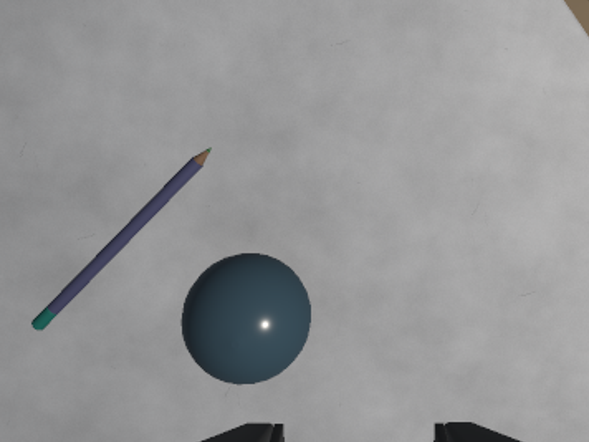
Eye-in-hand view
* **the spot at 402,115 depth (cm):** 33.6
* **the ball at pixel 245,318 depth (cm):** 30.4
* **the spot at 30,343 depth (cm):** 38.9
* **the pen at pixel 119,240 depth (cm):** 36.1
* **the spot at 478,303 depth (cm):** 35.7
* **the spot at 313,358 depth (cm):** 37.5
